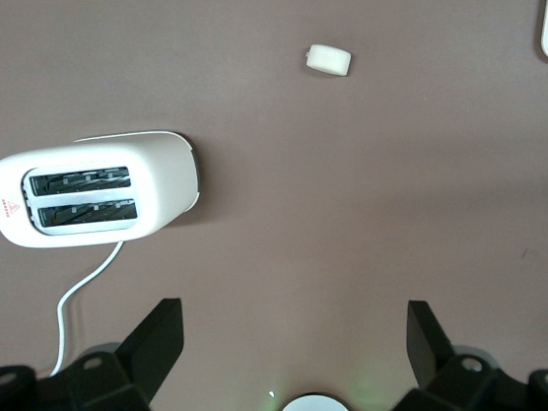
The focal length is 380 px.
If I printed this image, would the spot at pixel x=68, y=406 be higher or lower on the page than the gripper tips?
lower
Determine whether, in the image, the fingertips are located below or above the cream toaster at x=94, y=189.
below
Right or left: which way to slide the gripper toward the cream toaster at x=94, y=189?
left
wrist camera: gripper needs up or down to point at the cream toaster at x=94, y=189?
up
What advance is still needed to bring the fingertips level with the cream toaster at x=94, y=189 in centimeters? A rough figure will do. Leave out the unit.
34
